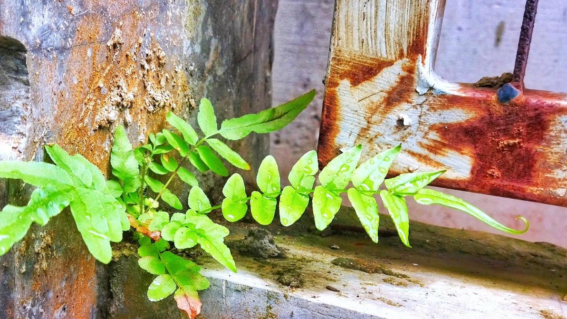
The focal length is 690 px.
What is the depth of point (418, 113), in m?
0.349
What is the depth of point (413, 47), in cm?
34.0
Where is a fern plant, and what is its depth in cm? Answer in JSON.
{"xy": [177, 222], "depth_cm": 33.3}
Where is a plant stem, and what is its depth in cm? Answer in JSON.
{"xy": [178, 167], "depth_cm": 37.2}
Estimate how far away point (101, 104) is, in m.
0.345
